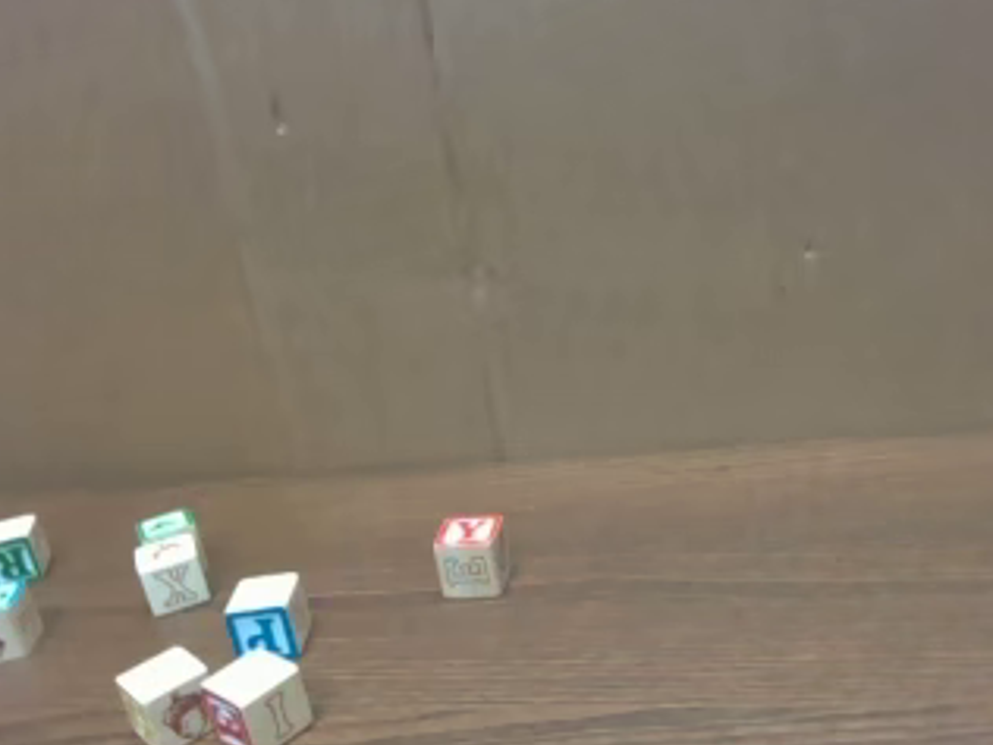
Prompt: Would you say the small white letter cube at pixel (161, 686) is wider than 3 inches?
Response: nope

